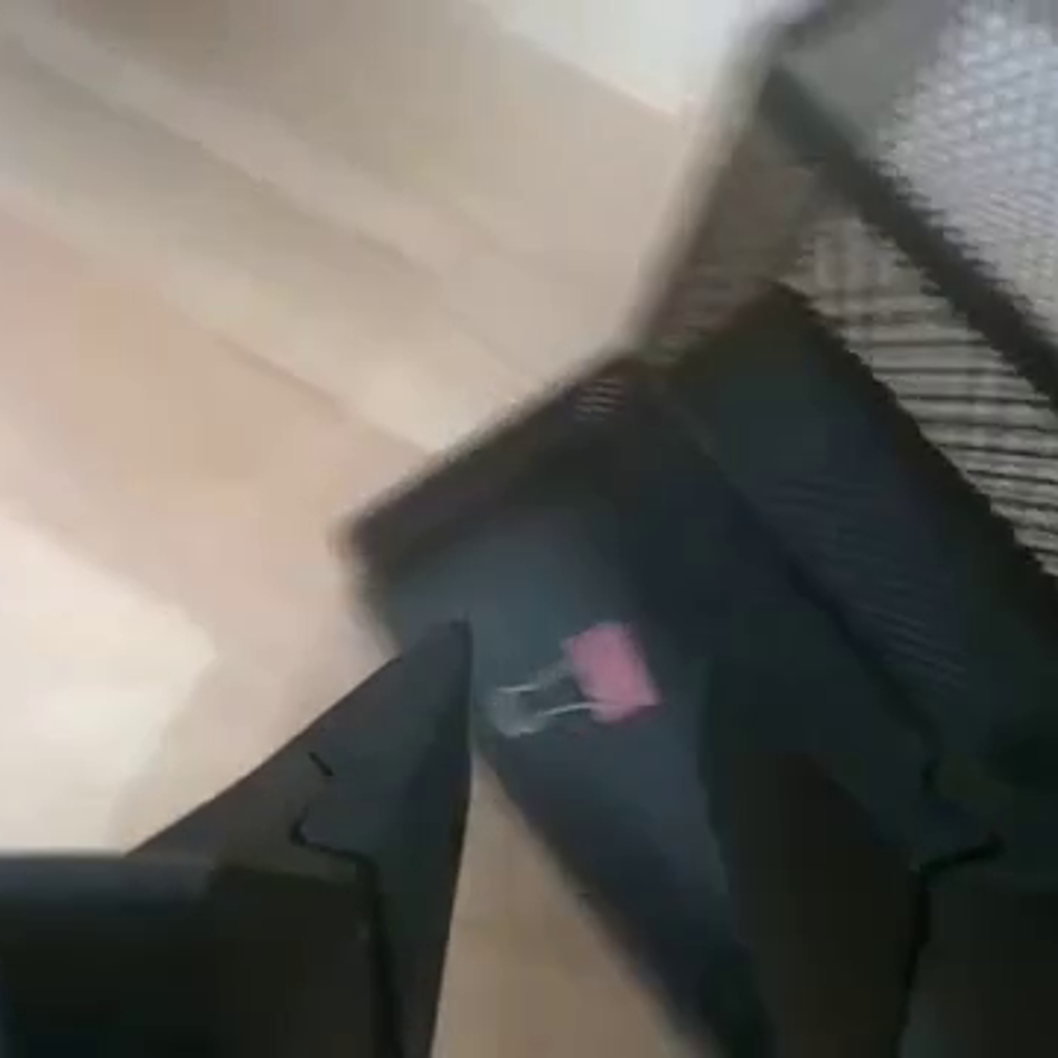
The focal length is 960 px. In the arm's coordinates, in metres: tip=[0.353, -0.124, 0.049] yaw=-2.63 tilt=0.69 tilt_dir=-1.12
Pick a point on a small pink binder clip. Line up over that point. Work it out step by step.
Small pink binder clip: pixel (580, 683)
Spot straight below the gripper: (537, 740)
Error right in the image ≈ 0.008 m
Error up in the image ≈ 0.009 m
Image right, in the arm's axes = (cos(yaw), sin(yaw)) = (cos(-2.63), sin(-2.63)) = (-0.872, -0.490)
Image up, in the arm's axes = (-sin(yaw), cos(yaw)) = (0.490, -0.872)
Move = error right × image right + error up × image up = 0.008 × (-0.872, -0.490) + 0.009 × (0.490, -0.872) = (-0.003, -0.012) m
New position = tip + move = (0.353, -0.124) + (-0.003, -0.012) = (0.350, -0.136) m
Distance to move = √((-0.003)² + (-0.012)²) = 0.012 m
Already lined up (within 0.02 m)? 0.012 < 0.02, so yes
